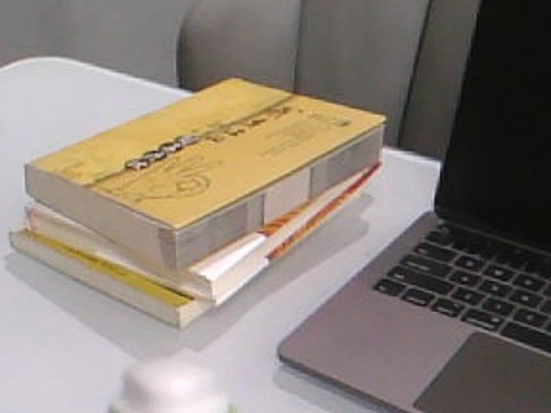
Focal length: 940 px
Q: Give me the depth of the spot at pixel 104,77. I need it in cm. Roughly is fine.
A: 93 cm
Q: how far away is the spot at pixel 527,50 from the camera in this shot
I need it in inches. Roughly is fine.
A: 25 in
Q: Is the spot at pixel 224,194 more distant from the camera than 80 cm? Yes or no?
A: no
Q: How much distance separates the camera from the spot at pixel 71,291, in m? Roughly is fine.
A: 0.60 m
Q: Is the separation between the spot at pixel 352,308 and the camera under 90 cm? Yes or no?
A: yes
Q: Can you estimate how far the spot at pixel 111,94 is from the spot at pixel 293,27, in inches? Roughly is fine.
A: 11 in
